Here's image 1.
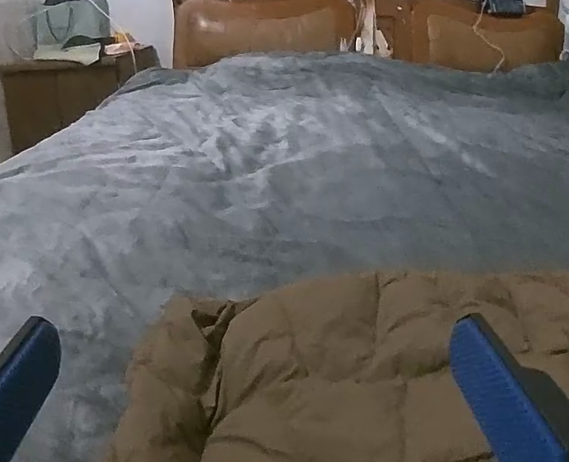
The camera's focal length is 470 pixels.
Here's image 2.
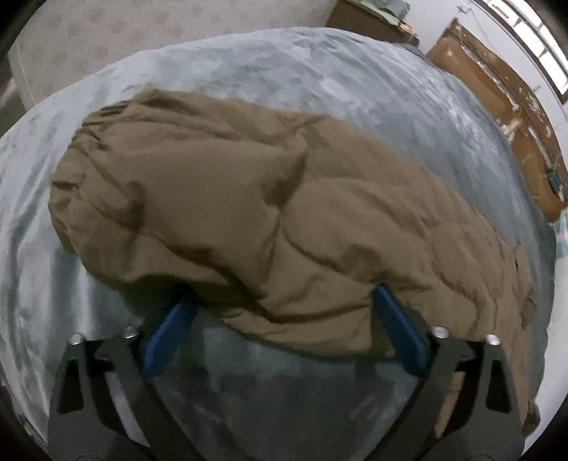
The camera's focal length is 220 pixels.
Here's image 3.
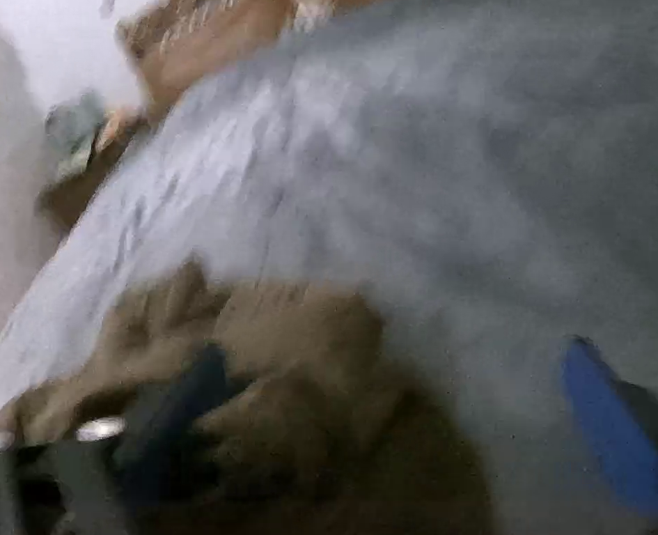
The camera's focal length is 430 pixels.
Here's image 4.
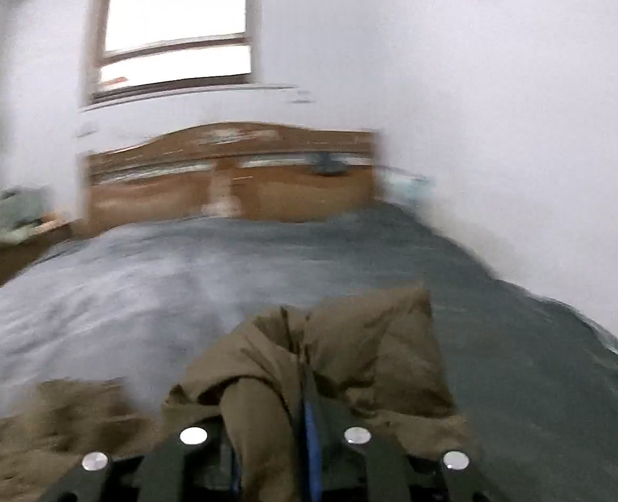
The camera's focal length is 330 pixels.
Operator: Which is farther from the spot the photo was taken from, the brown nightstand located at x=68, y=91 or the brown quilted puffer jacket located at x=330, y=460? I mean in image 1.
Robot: The brown nightstand
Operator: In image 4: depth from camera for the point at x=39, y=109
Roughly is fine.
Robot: 58 in
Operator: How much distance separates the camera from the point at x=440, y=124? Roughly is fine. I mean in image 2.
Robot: 11 in
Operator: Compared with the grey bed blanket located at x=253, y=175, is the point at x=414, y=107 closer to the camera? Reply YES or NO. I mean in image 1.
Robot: NO
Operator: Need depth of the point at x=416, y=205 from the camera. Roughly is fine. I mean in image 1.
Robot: 29 in
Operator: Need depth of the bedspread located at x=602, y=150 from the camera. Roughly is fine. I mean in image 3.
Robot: 13 in
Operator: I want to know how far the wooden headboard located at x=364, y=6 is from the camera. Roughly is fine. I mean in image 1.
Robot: 73 in
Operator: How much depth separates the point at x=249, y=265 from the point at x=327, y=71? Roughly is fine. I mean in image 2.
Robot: 5 in
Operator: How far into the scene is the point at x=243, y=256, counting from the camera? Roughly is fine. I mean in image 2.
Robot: 3 in
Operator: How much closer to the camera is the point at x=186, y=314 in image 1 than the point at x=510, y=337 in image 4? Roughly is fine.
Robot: 11 in
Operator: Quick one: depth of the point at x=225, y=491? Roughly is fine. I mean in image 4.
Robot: 2 in
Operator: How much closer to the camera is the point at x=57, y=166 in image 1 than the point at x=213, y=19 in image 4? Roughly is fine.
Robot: 35 in
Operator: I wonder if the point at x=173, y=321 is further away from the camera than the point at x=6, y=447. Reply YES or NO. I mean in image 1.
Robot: YES
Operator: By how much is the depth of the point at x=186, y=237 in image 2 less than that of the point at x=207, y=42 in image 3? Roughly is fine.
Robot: 61 in
